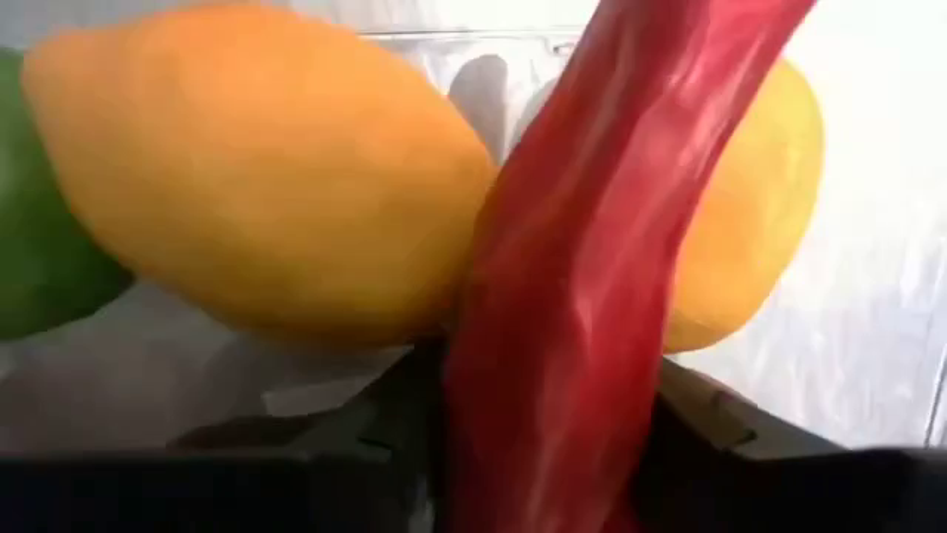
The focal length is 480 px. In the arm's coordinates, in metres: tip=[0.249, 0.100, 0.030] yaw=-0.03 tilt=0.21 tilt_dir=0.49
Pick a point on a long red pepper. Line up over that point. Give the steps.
Long red pepper: at (592, 282)
Where the gripper would land: (525, 351)
Gap right in the image ≈ -0.003 m
Gap up in the image ≈ 0.028 m
Image right, in the arm's axes = (cos(yaw), sin(yaw)) = (cos(-0.03), sin(-0.03)) = (1.000, -0.030)
Image up, in the arm's axes = (-sin(yaw), cos(yaw)) = (0.030, 1.000)
Move = gap right × image right + gap up × image up = -0.003 × (1.000, -0.030) + 0.028 × (0.030, 1.000) = (-0.002, 0.028) m
Target = tip + move = (0.249, 0.100) + (-0.002, 0.028) = (0.247, 0.128) m
Length of the move = √((-0.002)² + 0.028²) = 0.028 m
Lined up before moving (within 0.02 m)? 0.028 ≥ 0.02, so no
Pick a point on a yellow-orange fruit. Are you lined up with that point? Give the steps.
Yellow-orange fruit: at (252, 176)
Where the gripper would land: (525, 351)
Gap right in the image ≈ -0.049 m
Gap up in the image ≈ 0.041 m
Image right, in the arm's axes = (cos(yaw), sin(yaw)) = (cos(-0.03), sin(-0.03)) = (1.000, -0.030)
Image up, in the arm's axes = (-sin(yaw), cos(yaw)) = (0.030, 1.000)
Move = gap right × image right + gap up × image up = -0.049 × (1.000, -0.030) + 0.041 × (0.030, 1.000) = (-0.048, 0.042) m
Target = tip + move = (0.249, 0.100) + (-0.048, 0.042) = (0.201, 0.142) m
Length of the move = √((-0.048)² + 0.042²) = 0.064 m
Lined up (within 0.02 m)? 0.064 ≥ 0.02, so no
